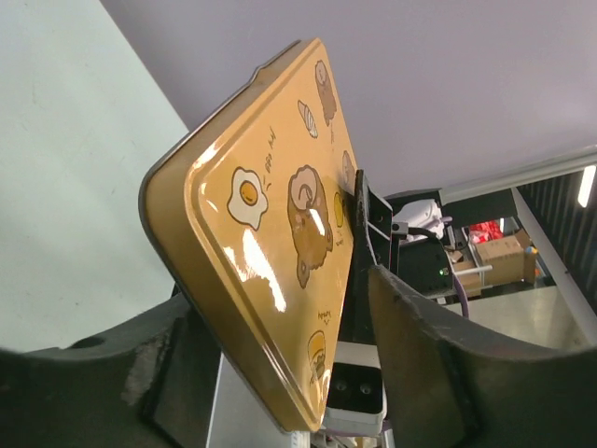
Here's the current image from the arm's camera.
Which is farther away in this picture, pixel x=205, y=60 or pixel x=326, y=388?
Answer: pixel x=205, y=60
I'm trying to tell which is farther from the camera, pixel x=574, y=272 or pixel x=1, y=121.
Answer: pixel x=574, y=272
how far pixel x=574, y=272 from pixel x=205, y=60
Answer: 4.704m
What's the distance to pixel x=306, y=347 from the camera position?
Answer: 0.136m
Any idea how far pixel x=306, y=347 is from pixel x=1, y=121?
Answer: 0.421m
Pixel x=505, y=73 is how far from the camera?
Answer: 0.731m
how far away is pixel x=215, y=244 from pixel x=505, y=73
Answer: 0.835m
